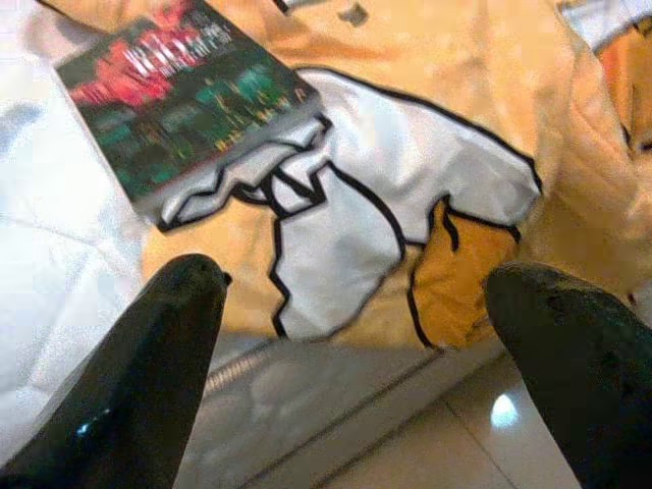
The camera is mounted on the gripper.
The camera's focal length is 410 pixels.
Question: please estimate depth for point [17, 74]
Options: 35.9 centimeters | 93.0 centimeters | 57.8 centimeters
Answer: 35.9 centimeters

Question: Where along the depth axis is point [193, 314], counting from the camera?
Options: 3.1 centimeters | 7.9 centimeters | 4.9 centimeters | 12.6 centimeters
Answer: 7.9 centimeters

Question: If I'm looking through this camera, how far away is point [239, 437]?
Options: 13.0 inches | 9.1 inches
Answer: 13.0 inches

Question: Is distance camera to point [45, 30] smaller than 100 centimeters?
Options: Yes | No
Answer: Yes

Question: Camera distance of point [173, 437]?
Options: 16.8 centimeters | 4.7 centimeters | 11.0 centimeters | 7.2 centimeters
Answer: 7.2 centimeters

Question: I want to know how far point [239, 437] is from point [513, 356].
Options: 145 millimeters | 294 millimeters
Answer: 294 millimeters

